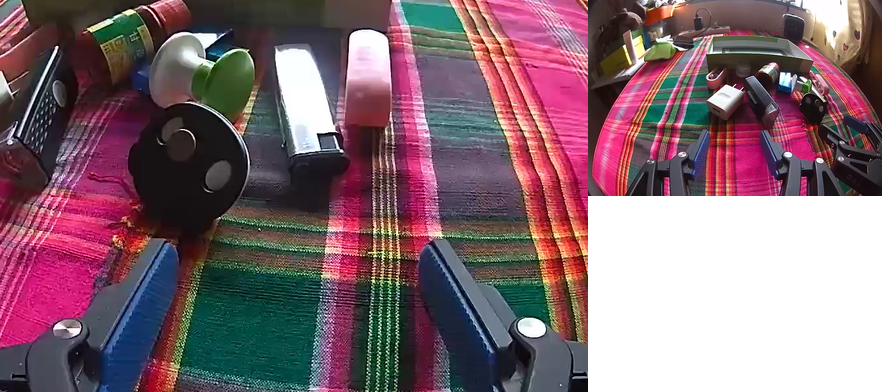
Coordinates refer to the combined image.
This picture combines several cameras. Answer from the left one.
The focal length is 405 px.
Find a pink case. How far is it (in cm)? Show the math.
Position in the image: (368, 76)
Opposite edges: (345, 78), (392, 80)
Apparent size = √((392 - 345)² + (80 - 78)²) = 47 px
True size ≈ 1.8 cm
Depth = focal length × true size / apparent size = 405 × 1.8 / 47 = 15.5 cm
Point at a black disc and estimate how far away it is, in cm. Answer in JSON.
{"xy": [190, 158], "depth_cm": 13.0}
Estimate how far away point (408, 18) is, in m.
0.231
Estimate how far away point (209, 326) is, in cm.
10.7
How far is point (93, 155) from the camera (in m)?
0.154
